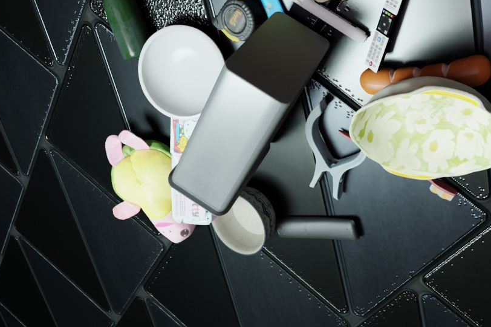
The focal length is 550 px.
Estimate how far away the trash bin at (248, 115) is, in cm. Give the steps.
Edge pixels: (300, 22), (193, 201)
Physical span ≈ 28.5 cm
Span in pixels = √((300 − 193)² + (201 − 22)²) = 209 px
Distance = focal length × physical span / span in pixels = 550 × 28.5 / 209 = 75.0 cm
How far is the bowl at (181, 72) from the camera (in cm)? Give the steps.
Edge pixels: (179, 24), (179, 118)
Physical span ≈ 14.9 cm
Span in pixels = 118 − 24 = 94 px
Distance = focal length × physical span / span in pixels = 550 × 14.9 / 94 = 87.2 cm
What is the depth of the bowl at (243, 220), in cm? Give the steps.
Edge pixels: (225, 245), (269, 201)
Physical span ≈ 10.6 cm
Span in pixels = √((269 − 225)² + (245 − 201)²) = 62 px
Distance = focal length × physical span / span in pixels = 550 × 10.6 / 62 = 94.0 cm
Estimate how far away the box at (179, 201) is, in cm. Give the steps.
Edge pixels: (187, 119), (192, 224)
Physical span ≈ 17.5 cm
Span in pixels = √((192 − 187)² + (224 − 119)²) = 105 px
Distance = focal length × physical span / span in pixels = 550 × 17.5 / 105 = 91.7 cm
